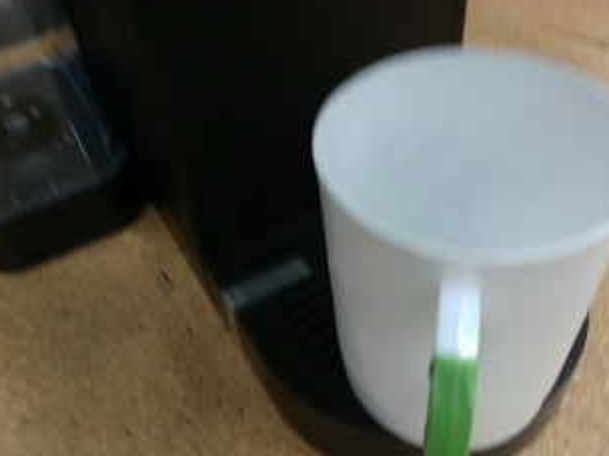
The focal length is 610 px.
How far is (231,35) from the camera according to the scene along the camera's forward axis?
0.599ft

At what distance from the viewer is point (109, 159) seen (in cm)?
27.4

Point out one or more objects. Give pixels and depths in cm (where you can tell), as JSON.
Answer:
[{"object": "cup", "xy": [479, 233]}, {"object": "round black drip tray", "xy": [299, 363], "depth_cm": 19.8}]

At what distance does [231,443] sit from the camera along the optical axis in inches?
8.39

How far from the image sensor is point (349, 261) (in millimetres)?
140

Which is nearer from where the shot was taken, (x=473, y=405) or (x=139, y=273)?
(x=473, y=405)

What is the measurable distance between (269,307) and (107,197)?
0.105 m

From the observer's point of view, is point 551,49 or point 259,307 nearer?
point 259,307

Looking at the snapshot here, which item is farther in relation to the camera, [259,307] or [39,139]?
[39,139]

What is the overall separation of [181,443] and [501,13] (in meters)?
0.335

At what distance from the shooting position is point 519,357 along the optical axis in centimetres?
14.2

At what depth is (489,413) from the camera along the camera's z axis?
0.160 meters

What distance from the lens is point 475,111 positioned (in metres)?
0.164

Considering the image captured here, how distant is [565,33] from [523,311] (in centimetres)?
31.0

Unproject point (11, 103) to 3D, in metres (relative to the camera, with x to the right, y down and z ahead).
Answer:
(-0.132, -0.056, 0.279)

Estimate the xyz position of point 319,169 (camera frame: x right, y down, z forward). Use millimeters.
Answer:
(3, -13, 136)

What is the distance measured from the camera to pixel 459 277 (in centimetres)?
12.0

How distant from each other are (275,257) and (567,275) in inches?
4.87
